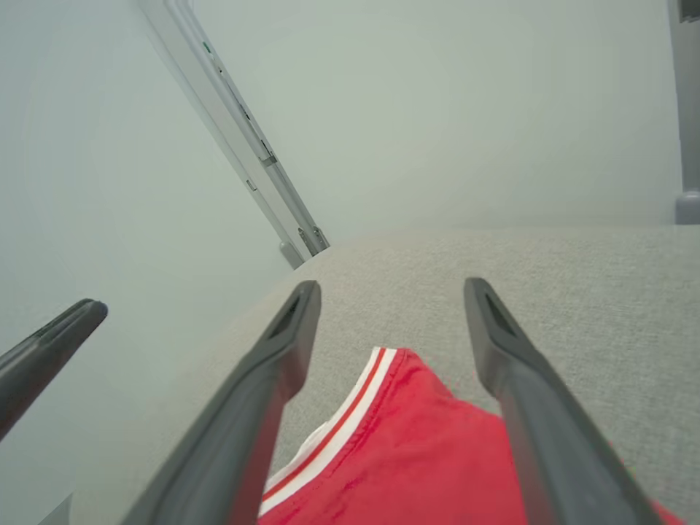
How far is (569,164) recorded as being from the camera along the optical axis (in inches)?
22.30

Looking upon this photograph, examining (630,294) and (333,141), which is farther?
(333,141)

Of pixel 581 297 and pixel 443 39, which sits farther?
pixel 443 39

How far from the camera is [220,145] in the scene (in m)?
1.10

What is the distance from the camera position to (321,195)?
1.10 metres

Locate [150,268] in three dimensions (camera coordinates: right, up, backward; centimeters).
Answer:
(-53.1, -1.7, -100.0)

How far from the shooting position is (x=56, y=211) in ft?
2.79

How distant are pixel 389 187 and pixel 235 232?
0.53 m

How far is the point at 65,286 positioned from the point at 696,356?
109.1 cm

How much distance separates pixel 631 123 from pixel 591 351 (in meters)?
0.45

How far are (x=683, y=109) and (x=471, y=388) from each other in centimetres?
49.7

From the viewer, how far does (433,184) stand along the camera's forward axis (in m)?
0.79

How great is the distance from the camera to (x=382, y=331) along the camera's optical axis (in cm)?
32.1

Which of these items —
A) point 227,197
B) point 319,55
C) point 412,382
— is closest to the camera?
point 412,382

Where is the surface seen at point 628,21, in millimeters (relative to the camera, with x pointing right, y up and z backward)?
(350, 304, -413)

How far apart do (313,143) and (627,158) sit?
2.346 feet

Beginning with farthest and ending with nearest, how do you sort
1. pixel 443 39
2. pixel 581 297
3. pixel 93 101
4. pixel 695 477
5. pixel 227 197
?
pixel 227 197
pixel 93 101
pixel 443 39
pixel 581 297
pixel 695 477

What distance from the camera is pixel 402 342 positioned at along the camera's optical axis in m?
0.29

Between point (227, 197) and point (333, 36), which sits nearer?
point (333, 36)

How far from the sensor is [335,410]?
0.27 metres

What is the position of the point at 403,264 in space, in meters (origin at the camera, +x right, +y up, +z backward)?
(0.062, -0.002, -0.411)

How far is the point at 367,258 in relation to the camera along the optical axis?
47.9 cm

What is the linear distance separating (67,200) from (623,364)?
107.0cm
